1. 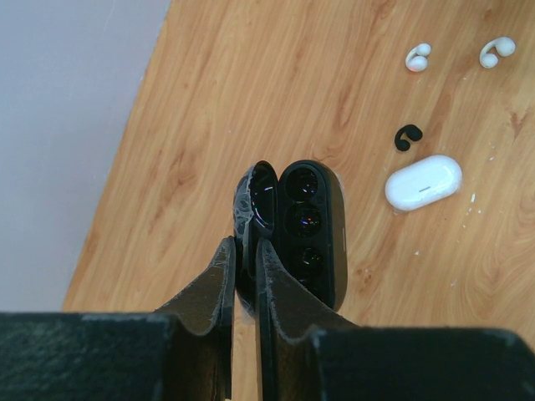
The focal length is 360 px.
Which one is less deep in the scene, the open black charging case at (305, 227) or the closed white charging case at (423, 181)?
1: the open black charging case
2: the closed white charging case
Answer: 1
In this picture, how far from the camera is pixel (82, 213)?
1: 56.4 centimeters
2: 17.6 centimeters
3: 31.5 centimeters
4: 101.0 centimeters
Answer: 1
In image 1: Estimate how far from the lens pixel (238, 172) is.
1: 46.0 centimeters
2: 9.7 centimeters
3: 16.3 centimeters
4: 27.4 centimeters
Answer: 1
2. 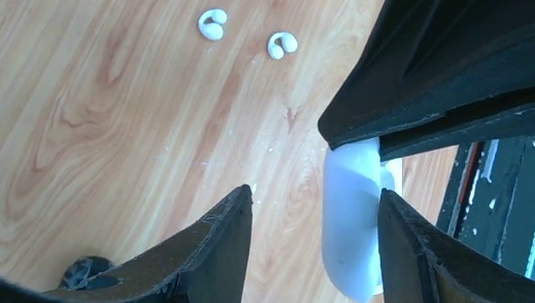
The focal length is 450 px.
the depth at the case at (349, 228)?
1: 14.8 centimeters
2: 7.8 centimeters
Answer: 1
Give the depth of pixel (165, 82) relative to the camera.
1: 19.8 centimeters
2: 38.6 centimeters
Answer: 2
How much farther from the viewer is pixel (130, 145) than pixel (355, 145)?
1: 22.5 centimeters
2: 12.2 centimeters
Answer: 1
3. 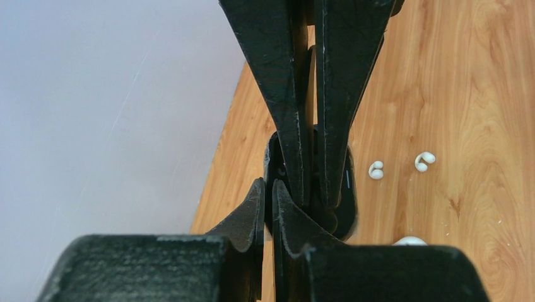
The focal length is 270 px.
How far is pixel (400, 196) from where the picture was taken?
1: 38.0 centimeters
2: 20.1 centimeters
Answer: 1
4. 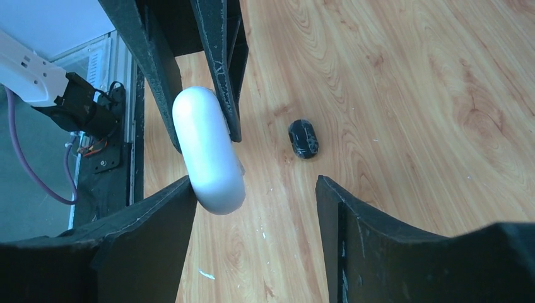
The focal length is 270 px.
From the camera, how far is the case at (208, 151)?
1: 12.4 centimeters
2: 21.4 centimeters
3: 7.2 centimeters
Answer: 1
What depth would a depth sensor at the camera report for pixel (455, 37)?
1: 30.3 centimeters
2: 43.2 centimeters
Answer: 2
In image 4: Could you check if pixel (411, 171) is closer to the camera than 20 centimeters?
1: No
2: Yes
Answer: 1
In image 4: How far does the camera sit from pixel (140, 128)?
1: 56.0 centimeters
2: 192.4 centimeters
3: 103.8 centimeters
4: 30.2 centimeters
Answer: 1
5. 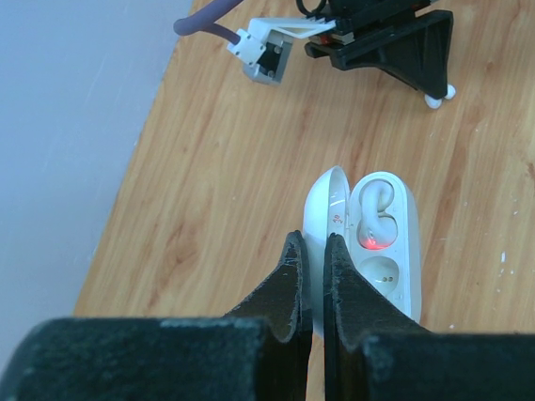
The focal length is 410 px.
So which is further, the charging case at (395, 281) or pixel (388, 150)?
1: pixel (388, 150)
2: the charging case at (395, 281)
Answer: 1
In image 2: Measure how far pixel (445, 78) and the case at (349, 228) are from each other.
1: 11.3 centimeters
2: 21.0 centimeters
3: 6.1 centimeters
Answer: 3
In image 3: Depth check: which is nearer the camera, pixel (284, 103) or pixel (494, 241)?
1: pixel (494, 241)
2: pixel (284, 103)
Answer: 2
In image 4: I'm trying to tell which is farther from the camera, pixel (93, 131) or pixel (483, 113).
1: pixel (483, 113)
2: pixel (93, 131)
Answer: 2
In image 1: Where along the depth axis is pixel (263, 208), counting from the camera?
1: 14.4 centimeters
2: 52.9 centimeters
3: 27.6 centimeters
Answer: 1
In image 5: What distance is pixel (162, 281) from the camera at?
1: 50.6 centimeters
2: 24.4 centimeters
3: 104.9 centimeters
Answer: 1
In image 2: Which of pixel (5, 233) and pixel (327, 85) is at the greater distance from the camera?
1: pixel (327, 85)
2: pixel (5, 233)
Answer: 1
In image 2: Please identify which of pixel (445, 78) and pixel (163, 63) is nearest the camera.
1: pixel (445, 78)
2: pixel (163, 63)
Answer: 1
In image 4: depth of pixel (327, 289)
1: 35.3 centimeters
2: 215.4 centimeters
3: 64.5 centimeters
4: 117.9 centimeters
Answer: 1
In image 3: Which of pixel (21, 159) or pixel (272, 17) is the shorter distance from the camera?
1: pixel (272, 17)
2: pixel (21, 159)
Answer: 1
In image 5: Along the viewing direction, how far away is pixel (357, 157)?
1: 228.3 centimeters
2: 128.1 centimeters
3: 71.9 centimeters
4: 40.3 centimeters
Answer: 4
